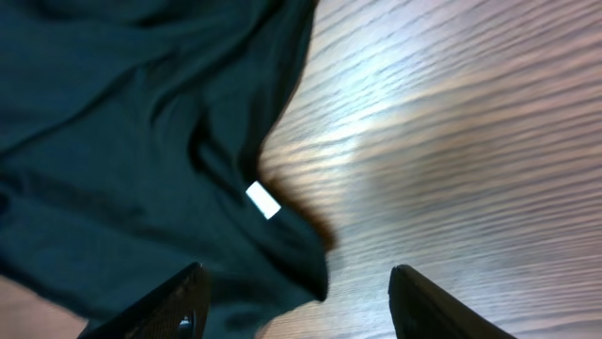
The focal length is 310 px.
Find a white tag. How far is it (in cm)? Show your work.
Location: (264, 201)
Edges: (251, 186), (274, 213)
Span in the image = √((274 - 251)² + (213 - 186)²) = 35 px
Actual span ≈ 2.8 cm
Depth = focal length · actual span / span in the image = 310 · 2.8 / 35 = 24.8 cm
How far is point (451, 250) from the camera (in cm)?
20.6
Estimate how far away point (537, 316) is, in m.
0.20
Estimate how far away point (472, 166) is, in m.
0.19
